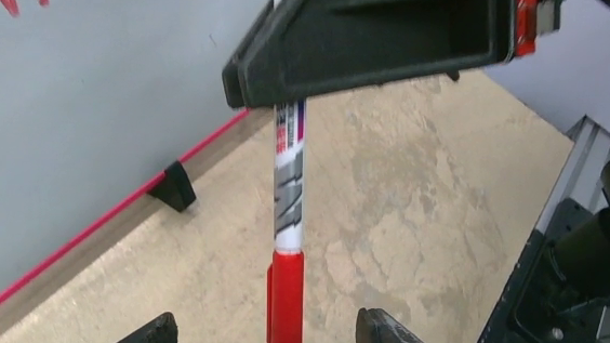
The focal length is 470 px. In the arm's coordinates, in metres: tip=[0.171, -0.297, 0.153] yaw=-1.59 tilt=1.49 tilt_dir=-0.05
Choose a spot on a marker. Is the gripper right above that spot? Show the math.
Marker: pixel (287, 268)
Spot straight below the gripper: (265, 331)
Offset right in the picture ≈ 0.002 m
Offset up in the picture ≈ 0.015 m
Picture right, in the arm's axes = (cos(yaw), sin(yaw)) = (cos(-1.59), sin(-1.59)) = (-0.019, -1.000)
Picture up, in the arm's axes = (-sin(yaw), cos(yaw)) = (1.000, -0.019)
Move = offset right × picture right + offset up × picture up = 0.002 × (-0.019, -1.000) + 0.015 × (1.000, -0.019) = (0.015, -0.002) m
New position = tip + move = (0.171, -0.297) + (0.015, -0.002) = (0.186, -0.299) m
Length of the move = √(0.015² + (-0.002)²) = 0.015 m
Lined up (within 0.02 m)? 0.015 < 0.02, so yes
